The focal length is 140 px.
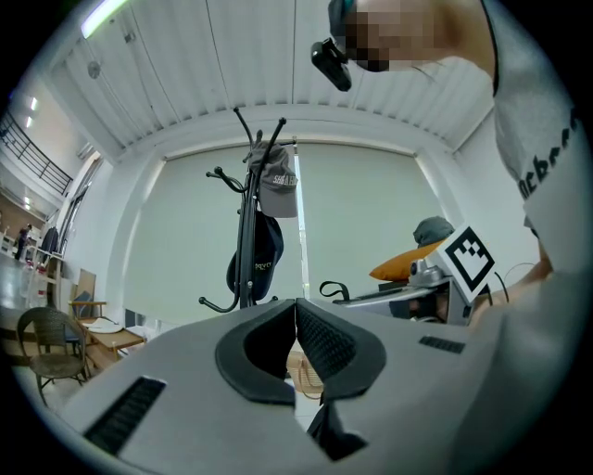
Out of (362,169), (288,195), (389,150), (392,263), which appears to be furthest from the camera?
(389,150)

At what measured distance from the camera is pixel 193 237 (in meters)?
1.02

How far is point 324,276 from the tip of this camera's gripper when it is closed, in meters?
0.90

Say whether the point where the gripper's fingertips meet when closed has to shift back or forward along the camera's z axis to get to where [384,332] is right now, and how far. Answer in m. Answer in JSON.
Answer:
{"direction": "back", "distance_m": 0.058}

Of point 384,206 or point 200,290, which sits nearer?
point 200,290

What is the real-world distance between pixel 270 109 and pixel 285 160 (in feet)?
4.80

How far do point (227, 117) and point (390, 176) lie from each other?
1.97 meters

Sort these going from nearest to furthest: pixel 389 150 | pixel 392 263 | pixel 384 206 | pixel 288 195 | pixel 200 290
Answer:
pixel 288 195 → pixel 392 263 → pixel 200 290 → pixel 384 206 → pixel 389 150

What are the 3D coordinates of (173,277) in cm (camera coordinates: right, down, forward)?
(-98.8, 35.5, 89.4)

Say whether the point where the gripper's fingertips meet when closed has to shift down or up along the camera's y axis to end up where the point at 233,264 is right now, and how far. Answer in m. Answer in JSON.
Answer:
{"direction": "down", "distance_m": 0.031}

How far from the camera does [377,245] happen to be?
3.447 feet

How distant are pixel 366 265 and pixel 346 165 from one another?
1023mm

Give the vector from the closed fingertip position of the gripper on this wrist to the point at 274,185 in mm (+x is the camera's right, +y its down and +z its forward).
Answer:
(-69, -196, 280)

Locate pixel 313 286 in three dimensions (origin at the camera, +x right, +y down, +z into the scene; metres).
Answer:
(0.124, 0.360, 0.927)

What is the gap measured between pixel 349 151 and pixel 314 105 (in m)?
0.67

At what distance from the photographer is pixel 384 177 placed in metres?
1.32

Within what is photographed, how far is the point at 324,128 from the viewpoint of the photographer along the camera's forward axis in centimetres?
134.3

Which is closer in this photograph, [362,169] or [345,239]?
[345,239]

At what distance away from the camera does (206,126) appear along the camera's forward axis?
1.23 m

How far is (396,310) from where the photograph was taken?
109 mm

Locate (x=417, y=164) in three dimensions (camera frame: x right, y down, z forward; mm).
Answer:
(1701, -973, 1465)

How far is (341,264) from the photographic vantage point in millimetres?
987

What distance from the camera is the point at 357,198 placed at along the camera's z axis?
47.19 inches

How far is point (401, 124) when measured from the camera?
4.287 feet

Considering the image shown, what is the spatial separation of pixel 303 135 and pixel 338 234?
117.6 cm

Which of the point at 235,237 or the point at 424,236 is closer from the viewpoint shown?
the point at 424,236

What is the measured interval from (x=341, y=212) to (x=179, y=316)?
5.119 ft
